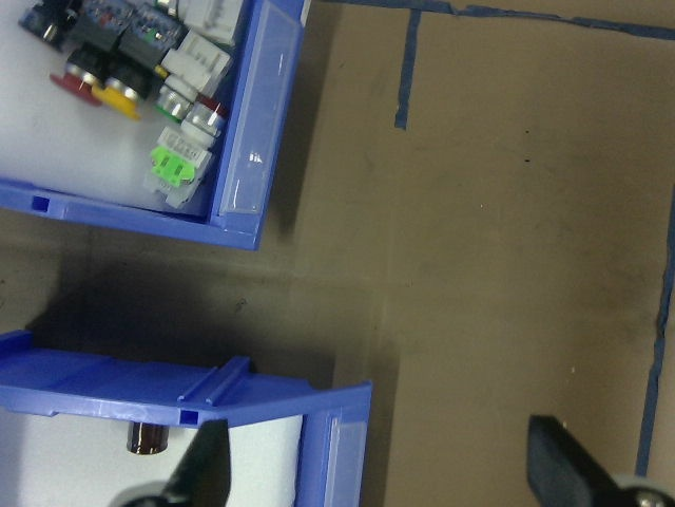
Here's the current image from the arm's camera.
the point at <477, 374> distance to camera: 41.4 cm.
the point at <172, 76> distance to camera: 37.2 cm.
camera-to-point at <561, 112> distance: 40.6 cm.
the point at <22, 443> camera range: 38.6 cm.
viewer distance to the point at <449, 368>: 41.4 cm.
spatial distance the point at <561, 112> to the point at <371, 447>: 32.4 cm.
3D distance between the point at <477, 374> and the point at <22, 443>: 37.3 cm.
